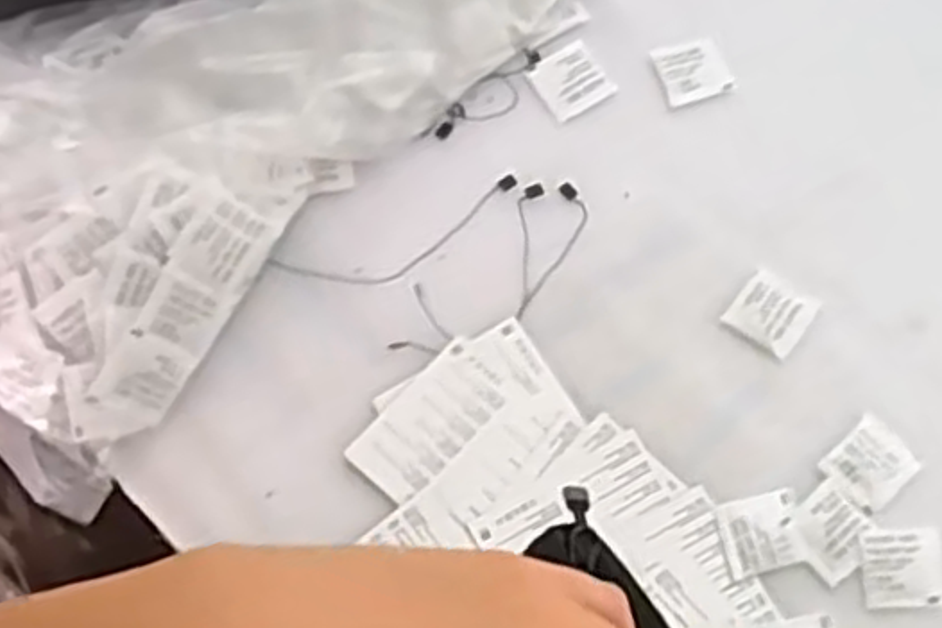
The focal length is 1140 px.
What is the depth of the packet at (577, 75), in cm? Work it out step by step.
Edge pixels: (547, 49), (590, 111)
Actual span ≈ 4.5 cm
Span in pixels = sqrt((590 - 547)^2 + (111 - 49)^2) = 75 px
Depth = focal length * actual span / span in pixels = 1140 * 4.5 / 75 = 68.4 cm
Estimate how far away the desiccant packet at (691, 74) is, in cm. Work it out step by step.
Edge pixels: (658, 84), (725, 59)
Actual span ≈ 4.2 cm
Span in pixels = sqrt((725 - 658)^2 + (84 - 59)^2) = 72 px
Depth = focal length * actual span / span in pixels = 1140 * 4.2 / 72 = 66.5 cm
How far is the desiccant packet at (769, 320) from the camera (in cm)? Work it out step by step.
Edge pixels: (736, 293), (804, 337)
Actual span ≈ 4.4 cm
Span in pixels = sqrt((804 - 736)^2 + (337 - 293)^2) = 81 px
Depth = focal length * actual span / span in pixels = 1140 * 4.4 / 81 = 61.9 cm
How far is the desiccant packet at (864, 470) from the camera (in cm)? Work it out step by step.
Edge pixels: (842, 437), (902, 492)
Actual span ≈ 4.3 cm
Span in pixels = sqrt((902 - 842)^2 + (492 - 437)^2) = 81 px
Depth = focal length * actual span / span in pixels = 1140 * 4.3 / 81 = 60.5 cm
